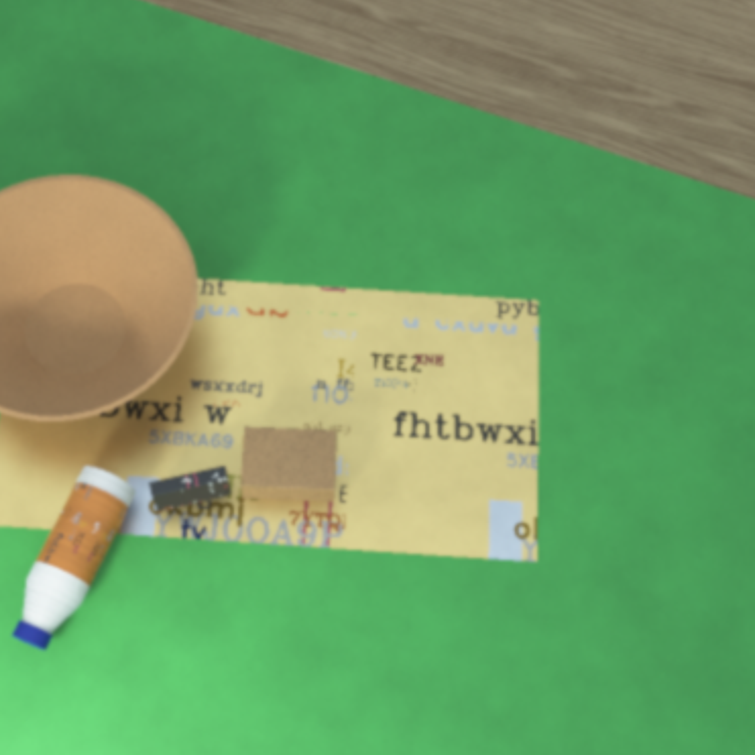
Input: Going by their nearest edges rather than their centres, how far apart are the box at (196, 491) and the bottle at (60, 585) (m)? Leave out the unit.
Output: 0.014
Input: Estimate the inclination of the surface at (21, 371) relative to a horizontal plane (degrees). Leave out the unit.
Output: 44
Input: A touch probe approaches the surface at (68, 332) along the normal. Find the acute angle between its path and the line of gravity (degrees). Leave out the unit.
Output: 0
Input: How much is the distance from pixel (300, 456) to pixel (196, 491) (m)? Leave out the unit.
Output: 0.091
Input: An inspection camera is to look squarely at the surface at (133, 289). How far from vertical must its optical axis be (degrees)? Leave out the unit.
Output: 44
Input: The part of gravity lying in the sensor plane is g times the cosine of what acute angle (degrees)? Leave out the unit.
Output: 66
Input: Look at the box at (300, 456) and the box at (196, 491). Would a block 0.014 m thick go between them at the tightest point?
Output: no
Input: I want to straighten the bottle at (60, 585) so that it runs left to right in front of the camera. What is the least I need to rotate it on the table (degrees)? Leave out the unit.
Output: 69
